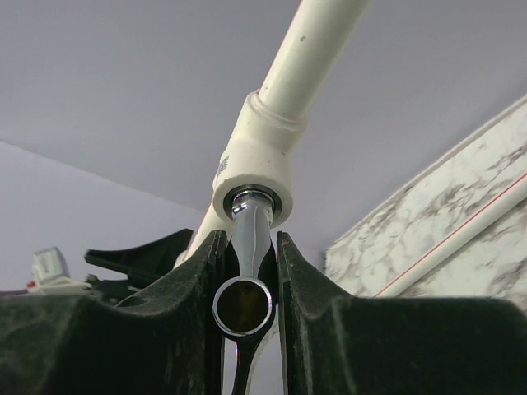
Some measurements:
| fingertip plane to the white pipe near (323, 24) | 5 centimeters |
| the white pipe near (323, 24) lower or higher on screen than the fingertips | higher |
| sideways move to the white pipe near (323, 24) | right: 3 centimeters |
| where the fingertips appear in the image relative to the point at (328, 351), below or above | above |
